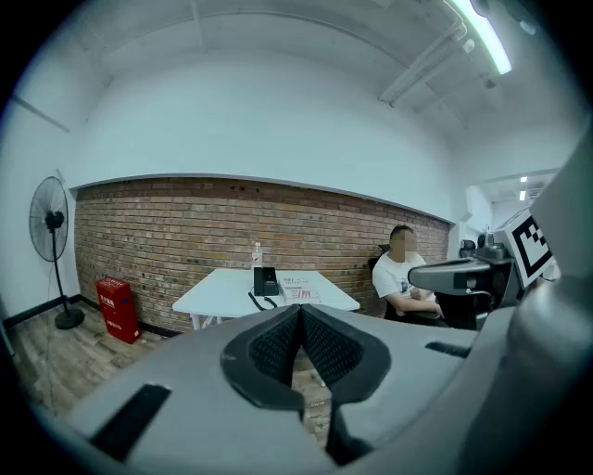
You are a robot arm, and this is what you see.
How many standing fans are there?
There is one standing fan.
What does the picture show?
A fisheye view over a gripper shows a room with a brick-lined wall, a white table, a standing fan, a red box and a seated person.
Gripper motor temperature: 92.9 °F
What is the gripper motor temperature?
The gripper motor temperature is 92.9 °F.
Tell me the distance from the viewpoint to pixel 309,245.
116.8 cm
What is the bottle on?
The bottle is on the white table.
